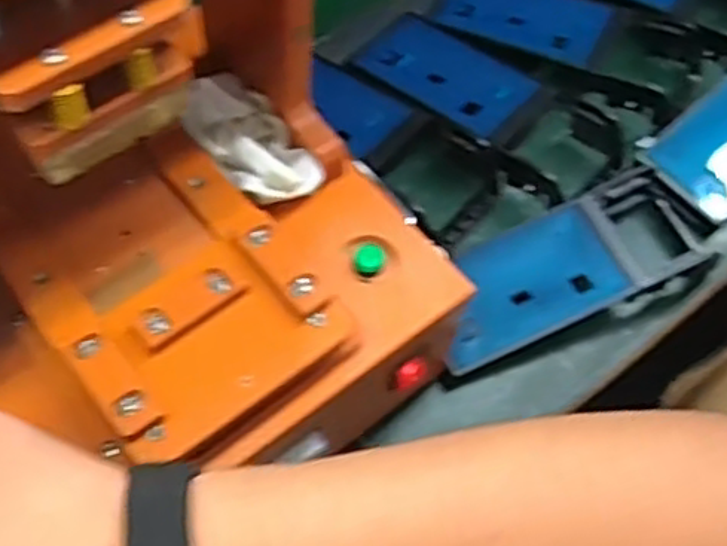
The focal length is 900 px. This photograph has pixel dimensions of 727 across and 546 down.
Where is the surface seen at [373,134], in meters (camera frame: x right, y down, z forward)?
(0.007, -0.100, 0.648)

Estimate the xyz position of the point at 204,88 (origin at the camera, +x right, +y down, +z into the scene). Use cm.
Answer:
(-8.7, -10.1, 48.7)

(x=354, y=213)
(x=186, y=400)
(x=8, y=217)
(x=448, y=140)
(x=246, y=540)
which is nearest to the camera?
(x=246, y=540)

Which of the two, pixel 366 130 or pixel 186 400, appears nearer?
pixel 186 400

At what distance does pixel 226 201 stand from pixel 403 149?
0.718 feet

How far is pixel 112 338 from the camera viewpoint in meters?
0.408

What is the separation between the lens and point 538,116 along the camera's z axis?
67.9 cm

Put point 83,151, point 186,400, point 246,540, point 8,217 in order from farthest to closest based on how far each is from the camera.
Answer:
point 8,217 → point 186,400 → point 83,151 → point 246,540

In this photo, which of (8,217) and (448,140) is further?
(448,140)

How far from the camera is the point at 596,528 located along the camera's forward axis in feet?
0.976

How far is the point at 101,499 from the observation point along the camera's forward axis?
0.297 m

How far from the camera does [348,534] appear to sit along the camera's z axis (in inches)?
11.92

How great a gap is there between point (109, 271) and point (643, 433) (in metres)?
0.257

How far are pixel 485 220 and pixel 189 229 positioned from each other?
27.4cm

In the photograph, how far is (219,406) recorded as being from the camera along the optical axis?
0.401 meters

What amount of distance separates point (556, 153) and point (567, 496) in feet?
1.461

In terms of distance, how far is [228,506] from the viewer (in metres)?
0.302

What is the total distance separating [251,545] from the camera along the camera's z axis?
0.297m

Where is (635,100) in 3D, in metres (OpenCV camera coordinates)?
(0.207, -0.131, 0.689)

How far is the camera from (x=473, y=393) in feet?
1.918

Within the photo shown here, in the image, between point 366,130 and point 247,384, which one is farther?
point 366,130

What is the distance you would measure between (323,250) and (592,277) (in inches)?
8.24

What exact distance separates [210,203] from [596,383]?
0.948 feet
